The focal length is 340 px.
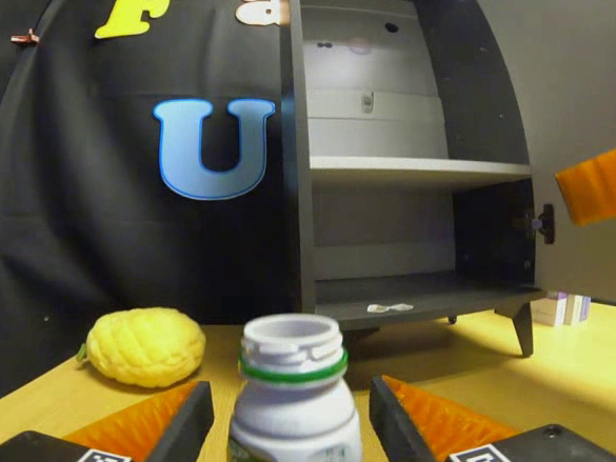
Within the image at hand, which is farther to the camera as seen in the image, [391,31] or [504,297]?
[391,31]

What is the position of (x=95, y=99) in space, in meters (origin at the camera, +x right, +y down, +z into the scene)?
(-0.601, -0.427, 0.752)

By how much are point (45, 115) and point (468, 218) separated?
3.812ft

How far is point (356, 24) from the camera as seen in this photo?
0.709 m

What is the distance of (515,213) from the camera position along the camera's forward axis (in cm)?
49.4

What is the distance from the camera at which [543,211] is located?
42.0 cm

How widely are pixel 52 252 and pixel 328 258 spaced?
0.735m

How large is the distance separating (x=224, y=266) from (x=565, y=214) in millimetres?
742

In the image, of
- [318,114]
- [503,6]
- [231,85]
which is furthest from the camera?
[231,85]

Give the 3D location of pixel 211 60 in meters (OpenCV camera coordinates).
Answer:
(-0.274, -0.562, 0.831)

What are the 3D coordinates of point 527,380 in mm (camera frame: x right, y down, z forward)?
(334, 256, 383)

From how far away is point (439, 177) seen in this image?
0.475m

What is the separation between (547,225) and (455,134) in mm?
356

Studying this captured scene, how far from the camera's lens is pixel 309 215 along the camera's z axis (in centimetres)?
38.1

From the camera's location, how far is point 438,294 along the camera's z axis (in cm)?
49.9

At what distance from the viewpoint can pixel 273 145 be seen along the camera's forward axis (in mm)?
857

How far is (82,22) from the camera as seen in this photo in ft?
2.384

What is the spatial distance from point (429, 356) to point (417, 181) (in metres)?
0.351

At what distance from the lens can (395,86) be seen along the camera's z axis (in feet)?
2.332

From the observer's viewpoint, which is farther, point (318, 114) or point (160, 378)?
point (318, 114)

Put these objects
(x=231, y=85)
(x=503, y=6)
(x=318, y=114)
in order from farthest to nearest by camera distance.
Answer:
(x=231, y=85) → (x=318, y=114) → (x=503, y=6)

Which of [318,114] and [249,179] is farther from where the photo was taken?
[249,179]

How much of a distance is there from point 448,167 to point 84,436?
460 mm
